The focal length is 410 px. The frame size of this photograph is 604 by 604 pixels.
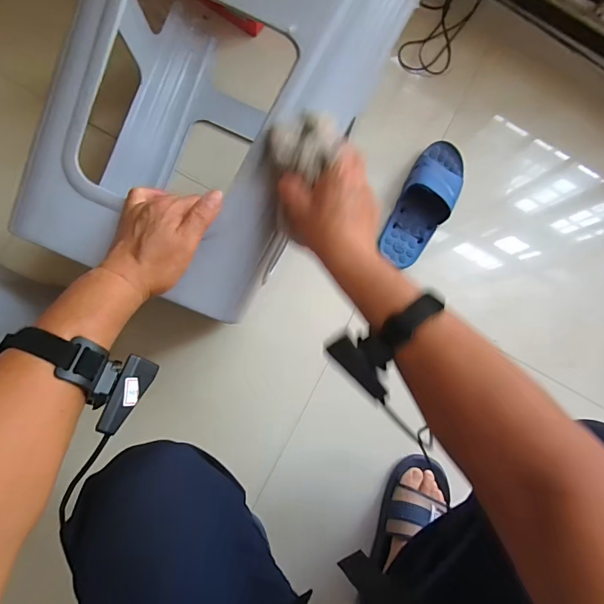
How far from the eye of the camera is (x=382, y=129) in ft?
4.572

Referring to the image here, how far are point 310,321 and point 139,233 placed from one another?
410mm

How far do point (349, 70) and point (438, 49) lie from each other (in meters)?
0.538

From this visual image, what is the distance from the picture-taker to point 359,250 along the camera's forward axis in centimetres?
39.0

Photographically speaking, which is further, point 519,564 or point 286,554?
point 286,554

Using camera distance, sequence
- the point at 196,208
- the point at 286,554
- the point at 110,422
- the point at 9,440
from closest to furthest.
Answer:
the point at 9,440 → the point at 110,422 → the point at 196,208 → the point at 286,554

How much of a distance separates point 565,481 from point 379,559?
1.807 feet

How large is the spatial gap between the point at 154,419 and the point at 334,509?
0.360 meters

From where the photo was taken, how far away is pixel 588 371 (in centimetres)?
118.3

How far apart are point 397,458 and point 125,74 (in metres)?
0.896

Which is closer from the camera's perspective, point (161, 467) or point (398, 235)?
point (161, 467)

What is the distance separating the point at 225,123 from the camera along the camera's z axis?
0.825m

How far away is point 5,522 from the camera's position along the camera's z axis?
25.5 cm

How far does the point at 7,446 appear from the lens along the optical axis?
0.266m

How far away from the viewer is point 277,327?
74.8 centimetres

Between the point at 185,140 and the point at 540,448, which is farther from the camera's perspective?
the point at 185,140

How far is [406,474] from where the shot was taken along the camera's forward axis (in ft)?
2.429

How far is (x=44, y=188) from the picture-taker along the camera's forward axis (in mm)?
454

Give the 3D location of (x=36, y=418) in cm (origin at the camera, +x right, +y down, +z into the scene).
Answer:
(-18.5, 8.1, 28.6)

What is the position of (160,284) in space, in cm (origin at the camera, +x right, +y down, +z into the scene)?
(-13.4, -1.7, 38.8)

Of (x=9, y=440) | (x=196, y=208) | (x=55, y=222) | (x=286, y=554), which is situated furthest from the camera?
(x=286, y=554)

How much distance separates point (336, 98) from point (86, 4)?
28.9 cm

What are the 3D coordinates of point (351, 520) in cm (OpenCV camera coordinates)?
(8.9, 39.1, 73.7)
